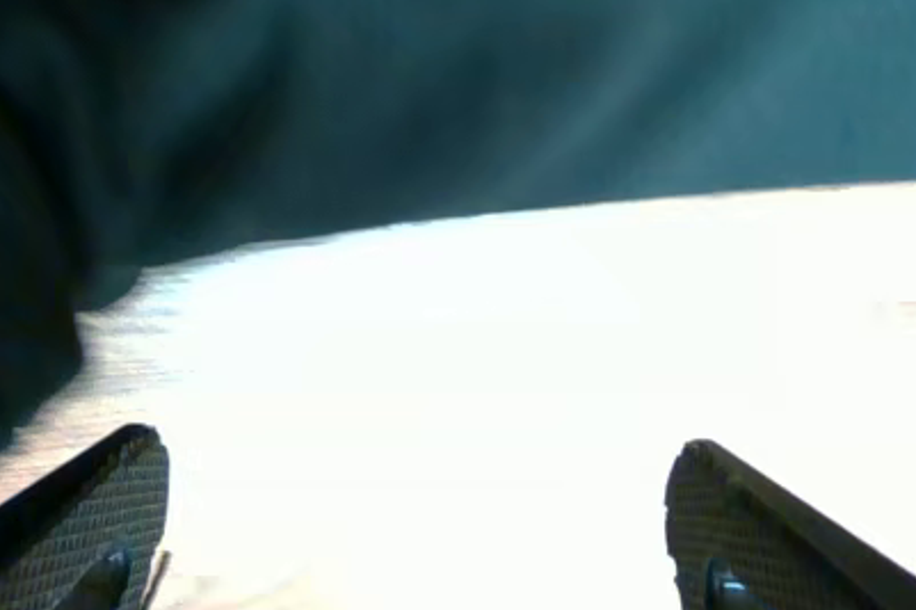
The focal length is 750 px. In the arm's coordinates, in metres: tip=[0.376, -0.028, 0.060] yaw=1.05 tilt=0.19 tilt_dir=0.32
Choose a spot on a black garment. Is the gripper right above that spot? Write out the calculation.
Black garment: at (117, 30)
Going straight down, the gripper lands at: (373, 185)
Offset right in the image ~ -0.043 m
Offset up in the image ~ 0.035 m
Image right, in the arm's axes = (cos(yaw), sin(yaw)) = (cos(1.05), sin(1.05)) = (0.498, 0.867)
Image up, in the arm's axes = (-sin(yaw), cos(yaw)) = (-0.867, 0.498)
Move = offset right * image right + offset up * image up = -0.043 * (0.498, 0.867) + 0.035 * (-0.867, 0.498) = (-0.052, -0.020) m
Target = tip + move = (0.376, -0.028) + (-0.052, -0.020) = (0.324, -0.048) m
Length of the move = sqrt((-0.052)**2 + (-0.020)**2) = 0.056 m
Lined up (within 0.02 m)? 0.056 >= 0.02, so no
